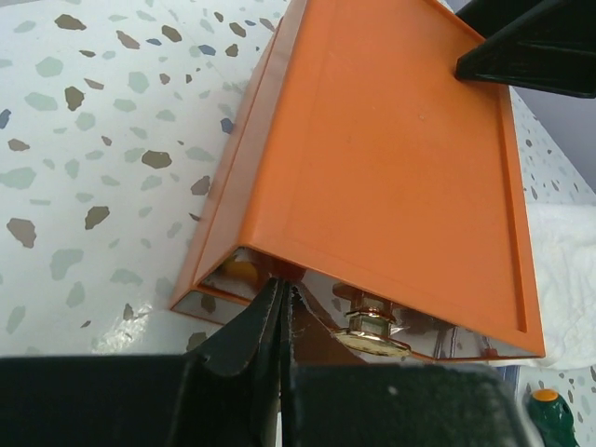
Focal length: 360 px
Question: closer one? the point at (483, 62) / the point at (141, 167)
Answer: The point at (483, 62), by the look of it.

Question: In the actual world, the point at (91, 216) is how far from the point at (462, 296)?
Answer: That's roughly 229 mm.

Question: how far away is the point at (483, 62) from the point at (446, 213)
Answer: approx 111 mm

